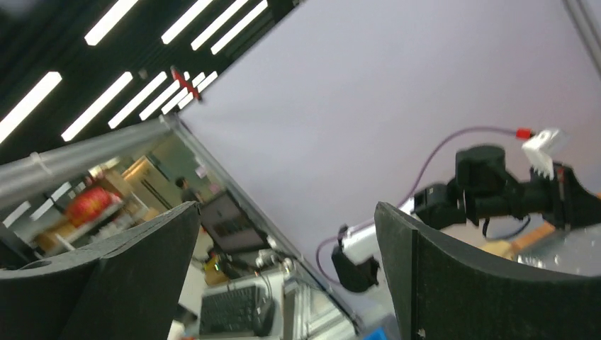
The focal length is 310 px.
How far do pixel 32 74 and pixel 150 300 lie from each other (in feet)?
8.92

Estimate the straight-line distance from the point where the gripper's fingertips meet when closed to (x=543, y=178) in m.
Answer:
0.50

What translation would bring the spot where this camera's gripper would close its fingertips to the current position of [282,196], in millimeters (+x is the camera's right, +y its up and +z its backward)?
(-42, -69, -806)

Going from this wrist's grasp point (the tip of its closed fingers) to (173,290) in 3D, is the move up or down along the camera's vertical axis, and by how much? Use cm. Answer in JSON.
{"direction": "down", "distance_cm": 2.9}

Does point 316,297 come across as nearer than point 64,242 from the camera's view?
Yes

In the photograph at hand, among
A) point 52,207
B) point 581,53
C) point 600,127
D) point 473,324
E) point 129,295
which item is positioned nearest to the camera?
point 473,324

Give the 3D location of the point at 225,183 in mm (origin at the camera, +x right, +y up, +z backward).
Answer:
(-216, -46, -907)

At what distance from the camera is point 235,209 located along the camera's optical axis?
2.684 ft

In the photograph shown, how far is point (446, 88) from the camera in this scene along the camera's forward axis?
2.784 feet

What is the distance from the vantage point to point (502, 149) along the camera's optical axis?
0.47 meters

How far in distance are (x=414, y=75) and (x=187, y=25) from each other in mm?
2906

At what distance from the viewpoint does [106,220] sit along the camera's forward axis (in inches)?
147.10

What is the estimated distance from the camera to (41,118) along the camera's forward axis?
110.80 inches

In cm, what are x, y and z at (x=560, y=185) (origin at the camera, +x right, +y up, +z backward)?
(40.0, -2.7, -45.9)

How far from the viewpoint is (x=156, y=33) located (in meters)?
2.92

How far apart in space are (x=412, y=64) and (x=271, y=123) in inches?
16.64

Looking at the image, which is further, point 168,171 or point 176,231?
point 168,171

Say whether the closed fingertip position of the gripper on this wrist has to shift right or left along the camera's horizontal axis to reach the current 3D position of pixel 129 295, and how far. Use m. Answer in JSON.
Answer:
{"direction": "left", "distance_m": 0.044}

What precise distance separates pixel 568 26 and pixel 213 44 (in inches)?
133.33

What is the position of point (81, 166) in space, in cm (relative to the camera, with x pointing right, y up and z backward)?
(-38.1, 0.3, -53.2)

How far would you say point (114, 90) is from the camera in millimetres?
3009

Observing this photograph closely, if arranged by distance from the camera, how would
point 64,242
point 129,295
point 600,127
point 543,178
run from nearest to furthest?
point 129,295
point 543,178
point 600,127
point 64,242

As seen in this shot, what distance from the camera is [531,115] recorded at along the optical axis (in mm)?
865

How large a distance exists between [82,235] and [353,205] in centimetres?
365.7

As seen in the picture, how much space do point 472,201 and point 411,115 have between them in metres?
0.43

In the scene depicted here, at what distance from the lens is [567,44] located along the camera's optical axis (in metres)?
0.81

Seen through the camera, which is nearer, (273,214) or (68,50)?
(273,214)
